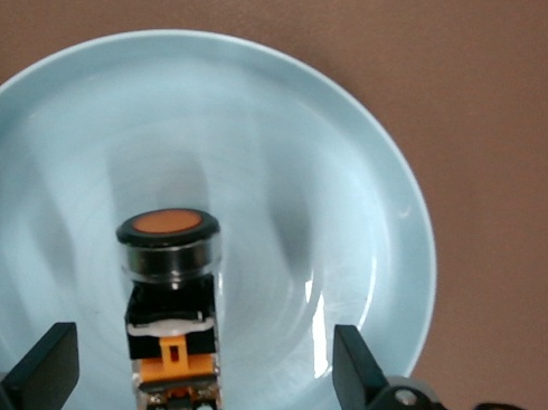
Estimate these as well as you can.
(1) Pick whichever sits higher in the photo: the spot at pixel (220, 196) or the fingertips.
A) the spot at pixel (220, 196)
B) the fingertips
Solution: A
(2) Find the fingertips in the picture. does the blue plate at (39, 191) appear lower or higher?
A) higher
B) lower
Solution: A
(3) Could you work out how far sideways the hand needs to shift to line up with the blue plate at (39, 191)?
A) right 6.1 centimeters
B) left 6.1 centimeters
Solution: B
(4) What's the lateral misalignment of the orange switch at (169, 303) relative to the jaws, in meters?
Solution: Left 0.010 meters.
